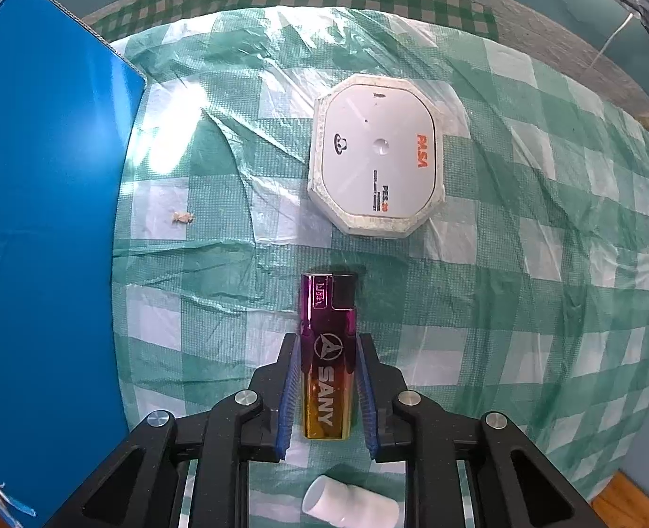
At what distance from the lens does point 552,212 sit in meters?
0.118

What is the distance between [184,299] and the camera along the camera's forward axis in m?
0.127

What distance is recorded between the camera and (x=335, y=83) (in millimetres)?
118

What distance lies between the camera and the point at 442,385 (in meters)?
0.126

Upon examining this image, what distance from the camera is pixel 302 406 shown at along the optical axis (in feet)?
0.394

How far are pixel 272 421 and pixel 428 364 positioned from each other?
0.085 meters

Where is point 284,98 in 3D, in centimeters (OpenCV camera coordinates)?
(-1.9, -7.8, 12.0)

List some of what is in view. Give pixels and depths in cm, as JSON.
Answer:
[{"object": "short white tube", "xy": [351, 512], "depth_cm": 10.7}, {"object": "white octagonal plate", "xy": [377, 154], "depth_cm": 10.1}, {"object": "small scrap", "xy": [182, 218], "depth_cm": 12.5}, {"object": "purple-to-gold lighter", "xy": [329, 357], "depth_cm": 11.5}]

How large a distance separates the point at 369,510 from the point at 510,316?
0.125 m

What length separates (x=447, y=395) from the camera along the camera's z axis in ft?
0.414

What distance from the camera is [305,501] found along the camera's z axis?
119 millimetres

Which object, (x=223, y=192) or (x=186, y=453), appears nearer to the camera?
(x=186, y=453)

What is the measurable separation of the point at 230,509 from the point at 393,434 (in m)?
0.045

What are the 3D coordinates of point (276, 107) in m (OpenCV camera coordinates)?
(-0.022, -0.073, 0.120)

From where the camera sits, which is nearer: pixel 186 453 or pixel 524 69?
pixel 186 453

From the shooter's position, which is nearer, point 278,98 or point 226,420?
point 226,420

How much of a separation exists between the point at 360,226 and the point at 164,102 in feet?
0.407

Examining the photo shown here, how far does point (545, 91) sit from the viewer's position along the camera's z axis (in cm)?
11.3
